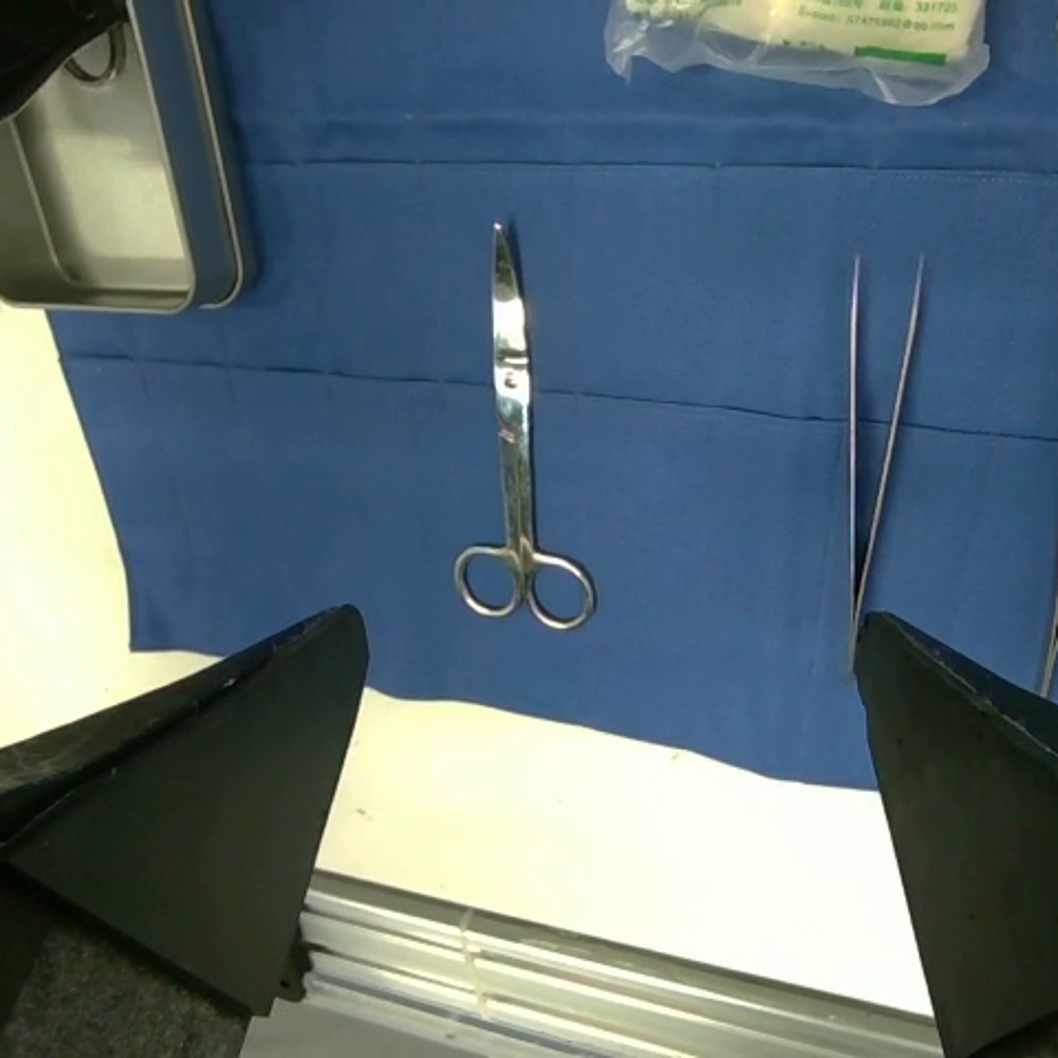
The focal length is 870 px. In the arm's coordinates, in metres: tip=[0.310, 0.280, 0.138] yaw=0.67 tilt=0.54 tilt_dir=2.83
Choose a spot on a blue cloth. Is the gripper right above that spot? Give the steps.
Blue cloth: pixel (294, 441)
Spot straight below the gripper: (753, 420)
Offset right in the picture ~ -0.165 m
Offset up in the picture ~ -0.023 m
Picture right, in the arm's axes = (cos(yaw), sin(yaw)) = (cos(0.67), sin(0.67)) = (0.784, 0.621)
Picture up, in the arm's axes = (-sin(yaw), cos(yaw)) = (-0.621, 0.784)
Move = offset right * picture right + offset up * picture up = -0.165 * (0.784, 0.621) + (-0.023) * (-0.621, 0.784) = (-0.115, -0.120) m
New position = tip + move = (0.310, 0.280) + (-0.115, -0.120) = (0.195, 0.160) m
Length of the move = sqrt((-0.115)**2 + (-0.120)**2) = 0.166 m
Lined up (within 0.02 m)? 0.166 >= 0.02, so no
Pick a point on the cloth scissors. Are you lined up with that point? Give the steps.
Cloth scissors: pixel (523, 560)
Spot straight below the gripper: (753, 420)
Offset right in the picture ~ -0.077 m
Offset up in the picture ~ -0.057 m
Picture right, in the arm's axes = (cos(yaw), sin(yaw)) = (cos(0.67), sin(0.67)) = (0.784, 0.621)
Picture up, in the arm's axes = (-sin(yaw), cos(yaw)) = (-0.621, 0.784)
Move = offset right * picture right + offset up * picture up = -0.077 * (0.784, 0.621) + (-0.057) * (-0.621, 0.784) = (-0.025, -0.093) m
New position = tip + move = (0.310, 0.280) + (-0.025, -0.093) = (0.285, 0.187) m
Length of the move = sqrt((-0.025)**2 + (-0.093)**2) = 0.096 m
Lined up (within 0.02 m)? 0.096 >= 0.02, so no
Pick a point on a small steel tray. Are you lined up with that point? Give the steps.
Small steel tray: pixel (98, 199)
Spot straight below the gripper: (753, 420)
Offset right in the picture ~ -0.225 m
Offset up in the picture ~ 0.059 m
Picture right, in the arm's axes = (cos(yaw), sin(yaw)) = (cos(0.67), sin(0.67)) = (0.784, 0.621)
Picture up, in the arm's axes = (-sin(yaw), cos(yaw)) = (-0.621, 0.784)
Move = offset right * picture right + offset up * picture up = -0.225 * (0.784, 0.621) + 0.059 * (-0.621, 0.784) = (-0.213, -0.093) m
New position = tip + move = (0.310, 0.280) + (-0.213, -0.093) = (0.097, 0.187) m
Length of the move = sqrt((-0.213)**2 + (-0.093)**2) = 0.232 m
Lined up (within 0.02 m)? 0.232 >= 0.02, so no
